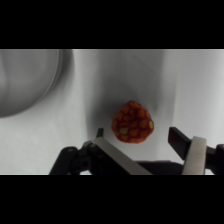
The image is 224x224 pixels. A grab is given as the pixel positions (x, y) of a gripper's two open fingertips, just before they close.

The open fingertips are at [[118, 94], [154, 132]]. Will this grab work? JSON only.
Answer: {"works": true}

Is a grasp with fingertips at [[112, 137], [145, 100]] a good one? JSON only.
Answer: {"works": true}

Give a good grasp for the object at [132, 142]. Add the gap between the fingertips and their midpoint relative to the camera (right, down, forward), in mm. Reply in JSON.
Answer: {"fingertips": [[107, 133], [153, 109]], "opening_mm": 82, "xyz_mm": [28, 13, 193]}

